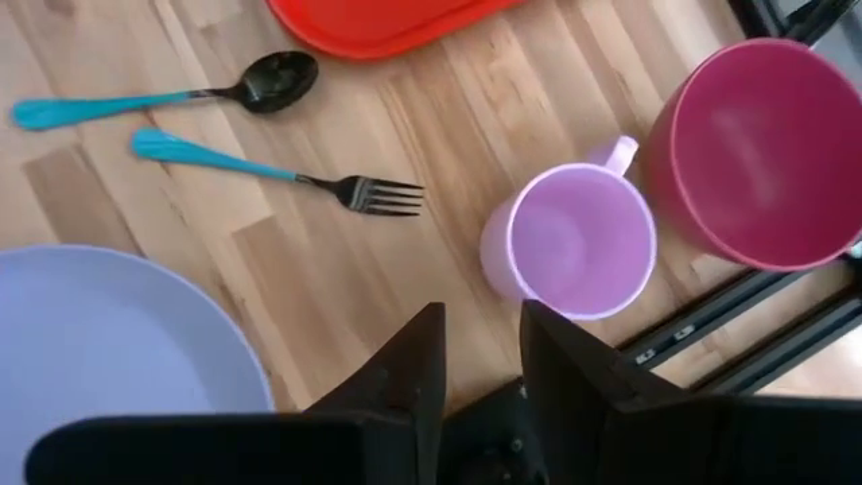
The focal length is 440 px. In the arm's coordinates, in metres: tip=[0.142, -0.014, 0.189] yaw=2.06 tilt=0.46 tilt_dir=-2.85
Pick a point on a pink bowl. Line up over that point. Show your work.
Pink bowl: at (756, 148)
Spot straight below the gripper: (424, 296)
Offset right in the picture: about 0.254 m
Offset up in the picture: about 0.113 m
Picture right, in the arm's axes = (cos(yaw), sin(yaw)) = (cos(2.06), sin(2.06)) = (-0.470, 0.883)
Picture up, in the arm's axes = (-sin(yaw), cos(yaw)) = (-0.883, -0.470)
Move = offset right * picture right + offset up * picture up = 0.254 * (-0.470, 0.883) + 0.113 * (-0.883, -0.470) = (-0.219, 0.171) m
Goal = tip + move = (0.142, -0.014) + (-0.219, 0.171) = (-0.077, 0.157) m
Distance to move = sqrt((-0.219)^2 + 0.171^2) = 0.278 m
Lined up before the move (within 0.02 m)? 0.278 >= 0.02, so no
